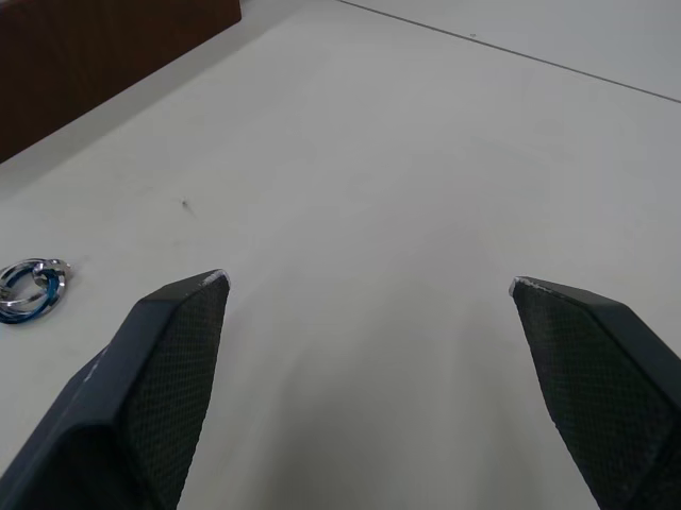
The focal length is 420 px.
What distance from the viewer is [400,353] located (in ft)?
0.411

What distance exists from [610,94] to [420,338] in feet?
0.551

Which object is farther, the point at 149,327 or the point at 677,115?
the point at 677,115

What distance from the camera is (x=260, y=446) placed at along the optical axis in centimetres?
10.6

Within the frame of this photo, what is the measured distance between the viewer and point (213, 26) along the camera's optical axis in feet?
0.765

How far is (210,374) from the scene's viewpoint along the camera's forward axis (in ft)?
0.285

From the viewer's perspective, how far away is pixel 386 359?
0.409 ft

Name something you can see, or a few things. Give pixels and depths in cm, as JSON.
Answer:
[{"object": "pendant", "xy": [31, 289], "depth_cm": 14.1}]

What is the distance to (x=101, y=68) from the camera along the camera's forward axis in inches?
7.52

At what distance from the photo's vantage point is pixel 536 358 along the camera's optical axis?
0.090 meters

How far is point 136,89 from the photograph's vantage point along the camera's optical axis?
0.209m

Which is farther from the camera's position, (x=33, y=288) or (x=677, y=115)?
(x=677, y=115)

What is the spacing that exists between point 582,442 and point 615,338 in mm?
21

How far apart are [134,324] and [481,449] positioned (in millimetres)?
86

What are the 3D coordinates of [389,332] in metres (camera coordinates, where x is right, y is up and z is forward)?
(0.015, -0.024, 0.129)

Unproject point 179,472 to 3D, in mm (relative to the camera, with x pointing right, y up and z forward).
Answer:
(-27, -37, 69)

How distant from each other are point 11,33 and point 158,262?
10.7cm

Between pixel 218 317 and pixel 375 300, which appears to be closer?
pixel 218 317
